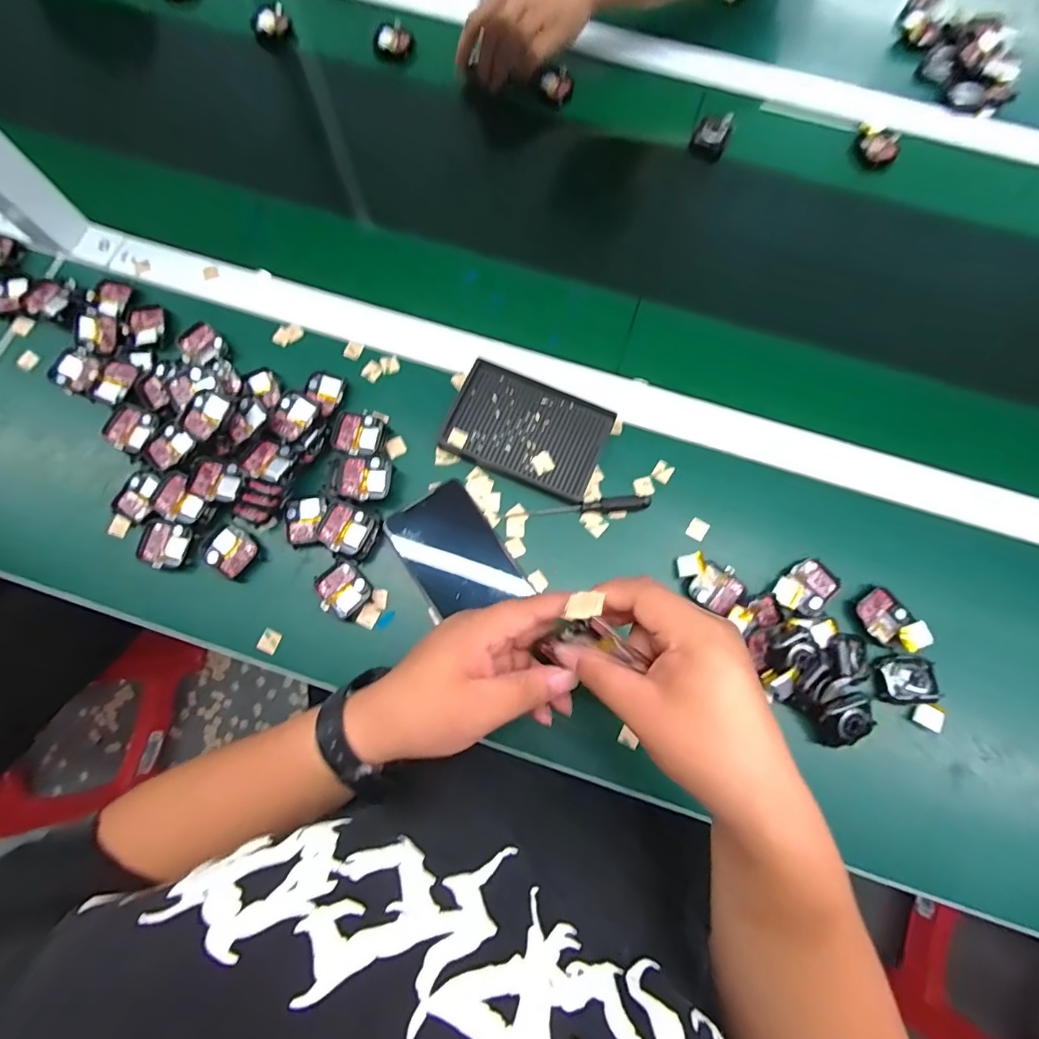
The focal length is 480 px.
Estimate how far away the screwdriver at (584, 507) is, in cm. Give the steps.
Edge pixels: (523, 513), (651, 502)
Real size across the line of sight ≈ 11.2 cm
Apparent size = √((651 - 523)² + (513 - 502)²) = 128 px
Distance = focal length × real size / apparent size = 480 × 11.2 / 128 = 42.0 cm
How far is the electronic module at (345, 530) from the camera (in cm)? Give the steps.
Edge pixels: (322, 521), (376, 541)
Real size across the line of sight ≈ 4.9 cm
Apparent size = √((376 - 322)² + (541 - 521)²) = 58 px
Distance = focal length × real size / apparent size = 480 × 4.9 / 58 = 40.6 cm
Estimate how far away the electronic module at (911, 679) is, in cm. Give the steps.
Edge pixels: (873, 683), (938, 683)
Real size across the line of sight ≈ 5.2 cm
Apparent size = 938 - 873 = 65 px
Distance = focal length × real size / apparent size = 480 × 5.2 / 65 = 38.4 cm
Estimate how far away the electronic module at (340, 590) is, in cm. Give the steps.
Edge pixels: (322, 573), (357, 615)
Real size across the line of sight ≈ 4.6 cm
Apparent size = √((357 - 322)² + (615 - 573)²) = 55 px
Distance = focal length × real size / apparent size = 480 × 4.6 / 55 = 40.1 cm
